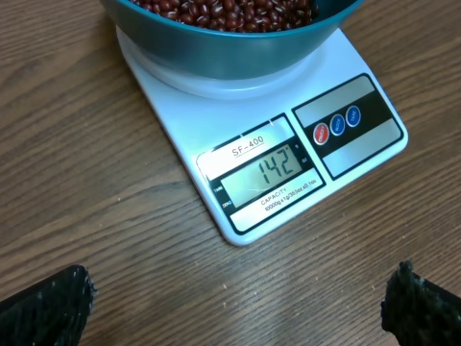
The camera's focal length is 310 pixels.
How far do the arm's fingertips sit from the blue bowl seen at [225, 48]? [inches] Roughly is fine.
4 inches
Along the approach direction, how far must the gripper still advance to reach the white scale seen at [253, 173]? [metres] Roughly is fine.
0.11 metres
